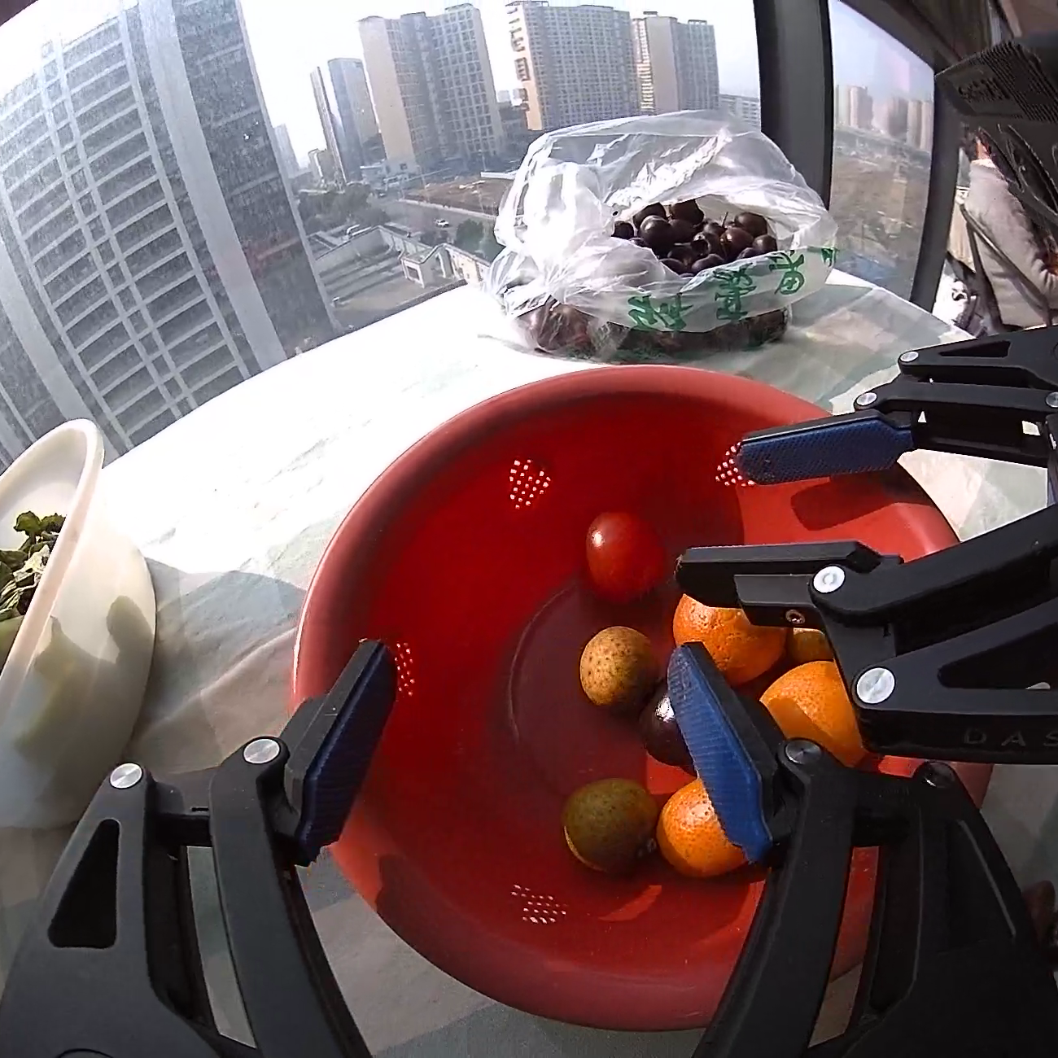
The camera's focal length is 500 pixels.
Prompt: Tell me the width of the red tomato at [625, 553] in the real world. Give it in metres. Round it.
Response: Approximately 0.03m.

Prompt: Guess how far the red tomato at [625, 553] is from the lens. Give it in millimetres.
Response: Approximately 163mm.

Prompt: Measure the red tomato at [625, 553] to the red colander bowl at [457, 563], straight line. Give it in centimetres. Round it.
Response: Approximately 6cm.

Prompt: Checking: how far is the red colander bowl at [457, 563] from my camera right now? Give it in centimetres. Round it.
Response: Approximately 17cm.

